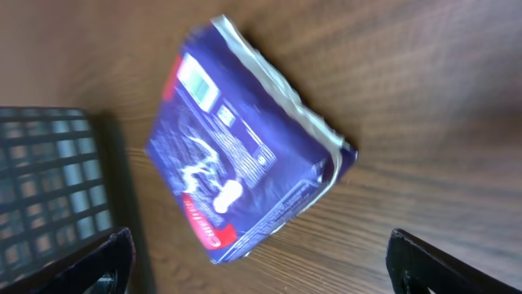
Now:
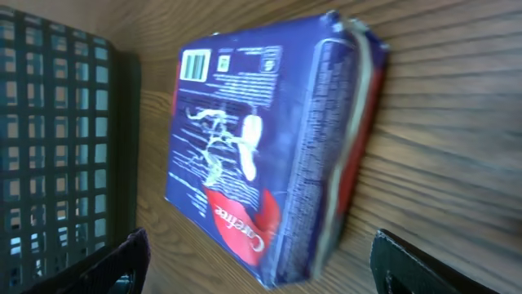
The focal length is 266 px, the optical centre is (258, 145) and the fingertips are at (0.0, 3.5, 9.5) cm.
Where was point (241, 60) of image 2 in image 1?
[241, 130]
